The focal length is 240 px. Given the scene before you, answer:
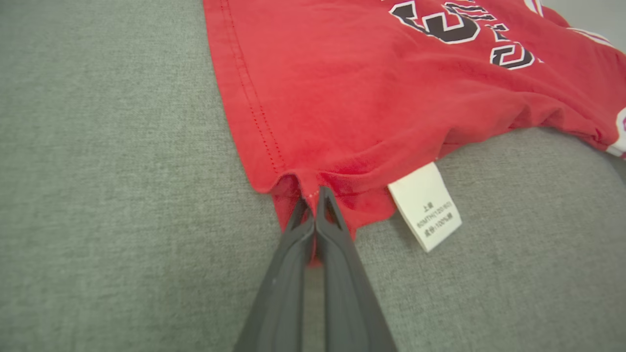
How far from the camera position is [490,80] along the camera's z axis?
0.547ft

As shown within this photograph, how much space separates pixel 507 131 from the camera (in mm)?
150

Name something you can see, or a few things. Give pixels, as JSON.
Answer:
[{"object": "white care label", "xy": [425, 205]}]

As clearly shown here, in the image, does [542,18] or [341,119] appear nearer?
[341,119]

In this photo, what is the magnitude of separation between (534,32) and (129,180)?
1.125ft

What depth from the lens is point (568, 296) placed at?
111mm

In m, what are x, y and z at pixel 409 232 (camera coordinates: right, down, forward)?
(0.044, 0.029, 0.106)

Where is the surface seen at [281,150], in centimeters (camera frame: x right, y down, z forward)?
(-1.4, -0.9, 11.1)

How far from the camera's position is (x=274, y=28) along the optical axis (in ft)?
0.515

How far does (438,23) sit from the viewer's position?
0.191m

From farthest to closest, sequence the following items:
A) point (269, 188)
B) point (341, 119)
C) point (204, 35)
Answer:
point (204, 35), point (341, 119), point (269, 188)

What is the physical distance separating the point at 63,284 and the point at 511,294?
0.180 meters

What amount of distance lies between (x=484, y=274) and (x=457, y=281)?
1.6 cm

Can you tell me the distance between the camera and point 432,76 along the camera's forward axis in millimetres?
157

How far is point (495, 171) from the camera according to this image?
132mm

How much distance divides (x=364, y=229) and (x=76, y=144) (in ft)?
0.425

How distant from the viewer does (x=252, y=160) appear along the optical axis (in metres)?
0.107

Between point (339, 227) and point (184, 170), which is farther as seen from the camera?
point (184, 170)
